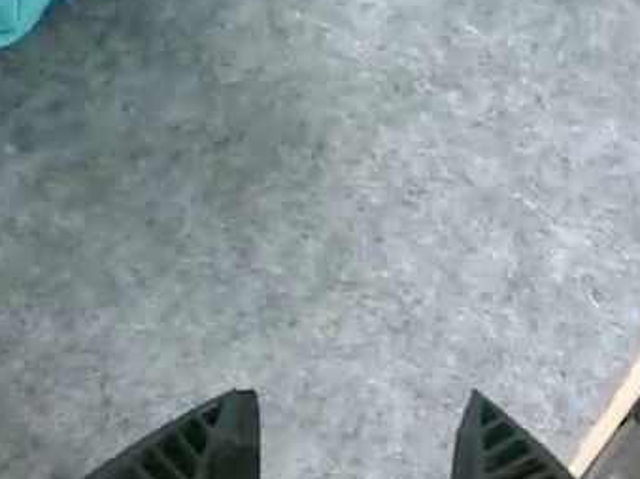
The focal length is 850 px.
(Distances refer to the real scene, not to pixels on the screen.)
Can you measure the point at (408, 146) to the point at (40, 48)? 9.4 centimetres
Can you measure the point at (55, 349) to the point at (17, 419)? 1.8 centimetres
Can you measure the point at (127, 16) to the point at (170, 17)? 1.1 centimetres
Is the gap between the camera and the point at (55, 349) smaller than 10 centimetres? Nope
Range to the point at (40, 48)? Somewhere near 20.7 centimetres.
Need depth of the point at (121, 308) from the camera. Around 20.3 centimetres.
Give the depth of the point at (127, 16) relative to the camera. About 21.2 centimetres from the camera.
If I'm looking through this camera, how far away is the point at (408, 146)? 22.4 centimetres.
